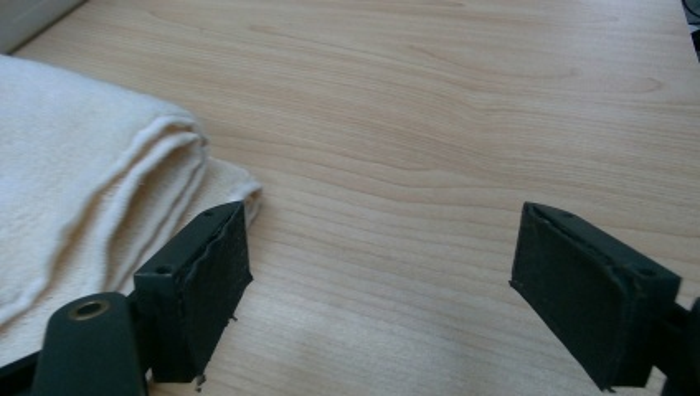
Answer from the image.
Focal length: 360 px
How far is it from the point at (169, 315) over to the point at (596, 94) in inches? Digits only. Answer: 8.7
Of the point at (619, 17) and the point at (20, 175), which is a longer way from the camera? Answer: point at (619, 17)
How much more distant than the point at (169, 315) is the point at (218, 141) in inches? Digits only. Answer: 5.0
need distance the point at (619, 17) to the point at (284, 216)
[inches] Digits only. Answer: 9.7
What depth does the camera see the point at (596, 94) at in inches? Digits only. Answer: 7.5
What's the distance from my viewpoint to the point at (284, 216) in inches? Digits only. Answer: 6.3
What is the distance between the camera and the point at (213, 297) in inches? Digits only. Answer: 3.0
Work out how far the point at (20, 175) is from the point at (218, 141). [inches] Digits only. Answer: 3.3
